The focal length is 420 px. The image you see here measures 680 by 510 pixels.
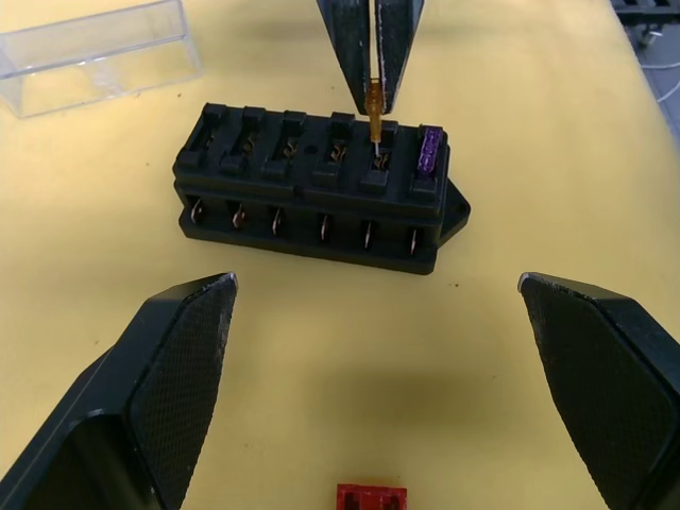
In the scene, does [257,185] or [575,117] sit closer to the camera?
[257,185]

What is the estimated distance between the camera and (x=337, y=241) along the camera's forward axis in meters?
0.144

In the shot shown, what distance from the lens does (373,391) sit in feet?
0.408

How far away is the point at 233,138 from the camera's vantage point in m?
0.143

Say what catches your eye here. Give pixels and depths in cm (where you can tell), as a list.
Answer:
- purple fuse (430, 151): 13.0 cm
- clear cover (96, 53)
- black fuse box (319, 191): 13.3 cm

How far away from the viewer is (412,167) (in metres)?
0.134

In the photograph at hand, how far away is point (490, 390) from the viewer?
121mm

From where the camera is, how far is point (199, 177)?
137mm

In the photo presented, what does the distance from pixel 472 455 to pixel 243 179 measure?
107 mm

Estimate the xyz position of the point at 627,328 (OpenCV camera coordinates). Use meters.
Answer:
(0.047, 0.012, 0.067)

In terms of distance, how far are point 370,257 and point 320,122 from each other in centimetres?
5.0

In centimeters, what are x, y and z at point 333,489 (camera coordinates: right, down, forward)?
(-0.2, 6.3, 11.2)

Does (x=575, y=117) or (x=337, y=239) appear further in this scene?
(x=575, y=117)

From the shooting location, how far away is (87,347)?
13.7 cm

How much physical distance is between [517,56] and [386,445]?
190mm

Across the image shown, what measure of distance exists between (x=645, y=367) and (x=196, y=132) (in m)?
0.140

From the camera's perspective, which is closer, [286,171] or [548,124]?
[286,171]

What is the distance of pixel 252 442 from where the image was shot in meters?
0.119
